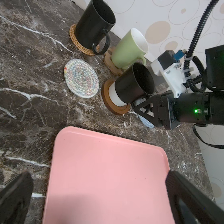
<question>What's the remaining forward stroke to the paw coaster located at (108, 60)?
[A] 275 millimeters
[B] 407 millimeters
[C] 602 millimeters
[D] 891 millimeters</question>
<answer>B</answer>
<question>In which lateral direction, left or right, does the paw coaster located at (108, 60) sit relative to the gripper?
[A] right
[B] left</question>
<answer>A</answer>
